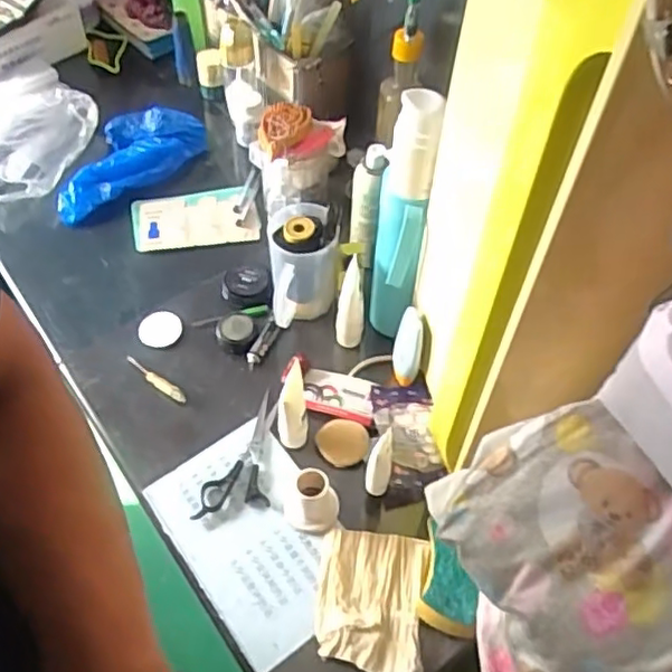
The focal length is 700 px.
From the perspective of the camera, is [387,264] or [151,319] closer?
[387,264]

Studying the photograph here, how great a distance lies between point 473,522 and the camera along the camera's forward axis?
43.3cm

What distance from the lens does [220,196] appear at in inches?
37.62

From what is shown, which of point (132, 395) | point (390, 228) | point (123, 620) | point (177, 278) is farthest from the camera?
point (177, 278)

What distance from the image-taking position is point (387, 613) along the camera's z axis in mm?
639

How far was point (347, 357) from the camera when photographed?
827mm

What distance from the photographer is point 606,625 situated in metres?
0.39

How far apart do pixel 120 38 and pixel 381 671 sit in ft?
3.59

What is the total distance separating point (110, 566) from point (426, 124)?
1.345 ft

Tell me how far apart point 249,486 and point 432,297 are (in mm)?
266

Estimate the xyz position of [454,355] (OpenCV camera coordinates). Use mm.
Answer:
(136, 21, 819)

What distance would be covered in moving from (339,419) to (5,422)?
1.358ft

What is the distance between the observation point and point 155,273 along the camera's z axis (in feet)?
2.90

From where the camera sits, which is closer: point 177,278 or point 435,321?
point 435,321

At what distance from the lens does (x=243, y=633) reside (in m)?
0.63

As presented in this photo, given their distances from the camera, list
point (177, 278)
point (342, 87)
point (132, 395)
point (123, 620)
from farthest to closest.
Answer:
point (342, 87) → point (177, 278) → point (132, 395) → point (123, 620)

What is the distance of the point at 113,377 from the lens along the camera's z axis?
0.80m

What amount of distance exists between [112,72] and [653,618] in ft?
3.64

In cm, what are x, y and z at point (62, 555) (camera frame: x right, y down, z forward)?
(-15.3, 12.2, 38.5)

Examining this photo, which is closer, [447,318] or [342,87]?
[447,318]

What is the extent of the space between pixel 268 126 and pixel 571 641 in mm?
640

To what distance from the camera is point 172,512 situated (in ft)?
2.27

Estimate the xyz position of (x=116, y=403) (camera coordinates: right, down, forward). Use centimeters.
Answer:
(-25.0, 7.6, 78.5)
